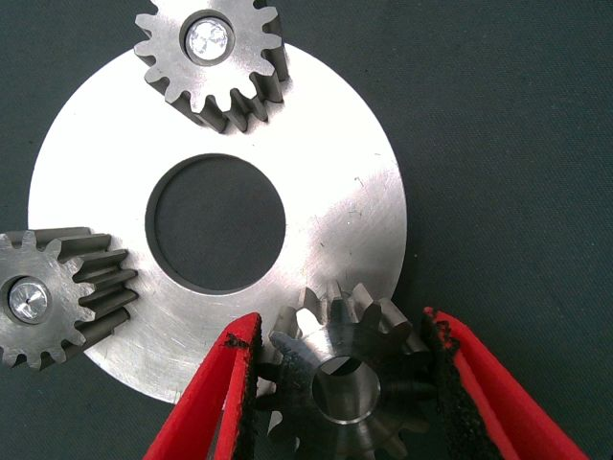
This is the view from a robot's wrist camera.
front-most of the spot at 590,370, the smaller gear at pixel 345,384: The smaller gear at pixel 345,384
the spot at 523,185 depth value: 0.139 m
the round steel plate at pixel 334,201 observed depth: 0.132 m
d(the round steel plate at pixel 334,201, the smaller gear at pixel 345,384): 0.064 m
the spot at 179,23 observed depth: 0.104 m
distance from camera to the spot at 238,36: 0.104 m
